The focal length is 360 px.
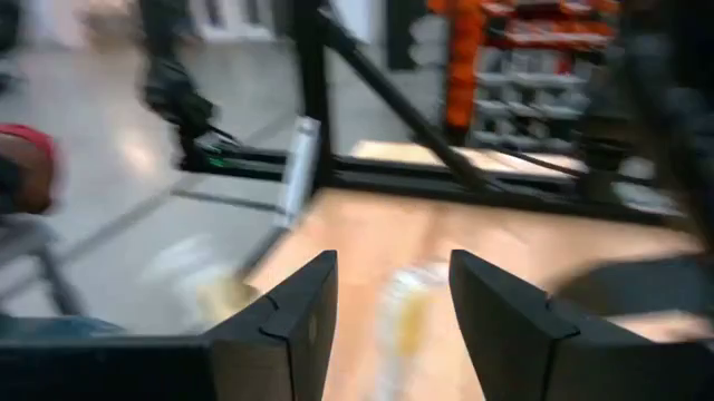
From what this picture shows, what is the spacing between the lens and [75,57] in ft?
13.693

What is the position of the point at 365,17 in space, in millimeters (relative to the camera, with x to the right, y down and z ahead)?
(92, -2330, 4500)

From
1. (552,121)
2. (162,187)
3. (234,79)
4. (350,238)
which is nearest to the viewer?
(350,238)

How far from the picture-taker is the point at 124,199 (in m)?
2.219

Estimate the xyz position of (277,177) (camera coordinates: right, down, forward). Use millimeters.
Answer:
(-126, -40, 563)

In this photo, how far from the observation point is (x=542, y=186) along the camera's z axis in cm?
46.7

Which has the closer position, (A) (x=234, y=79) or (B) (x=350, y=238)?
(B) (x=350, y=238)

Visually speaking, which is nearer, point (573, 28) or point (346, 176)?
point (346, 176)

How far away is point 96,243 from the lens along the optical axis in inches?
72.61

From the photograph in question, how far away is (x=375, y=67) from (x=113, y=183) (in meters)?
2.597

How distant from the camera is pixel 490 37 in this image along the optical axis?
1944 mm

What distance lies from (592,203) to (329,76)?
0.355 metres

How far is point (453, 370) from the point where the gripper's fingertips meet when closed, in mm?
209

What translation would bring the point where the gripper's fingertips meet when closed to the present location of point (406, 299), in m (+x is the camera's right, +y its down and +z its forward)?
(0.006, 0.014, 0.014)

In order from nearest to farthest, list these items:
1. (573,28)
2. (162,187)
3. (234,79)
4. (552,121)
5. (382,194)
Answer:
(382,194), (573,28), (552,121), (162,187), (234,79)

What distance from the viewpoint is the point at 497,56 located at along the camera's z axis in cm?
192.3

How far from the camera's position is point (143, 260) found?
169.8cm

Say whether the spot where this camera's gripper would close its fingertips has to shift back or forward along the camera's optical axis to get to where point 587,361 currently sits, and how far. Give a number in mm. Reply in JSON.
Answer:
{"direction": "back", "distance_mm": 58}

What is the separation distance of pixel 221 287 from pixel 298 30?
0.988ft

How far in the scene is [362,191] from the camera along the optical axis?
1.708 feet

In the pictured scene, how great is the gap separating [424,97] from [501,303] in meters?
2.599

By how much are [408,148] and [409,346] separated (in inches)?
20.66

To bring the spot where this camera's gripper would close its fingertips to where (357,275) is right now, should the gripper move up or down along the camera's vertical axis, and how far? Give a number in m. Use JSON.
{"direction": "down", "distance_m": 0.056}

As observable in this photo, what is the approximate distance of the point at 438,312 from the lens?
324mm

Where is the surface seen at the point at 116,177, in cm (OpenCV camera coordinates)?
(-168.6, -17.8, 250.2)

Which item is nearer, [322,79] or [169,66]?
[322,79]

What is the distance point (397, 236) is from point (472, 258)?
32.9cm
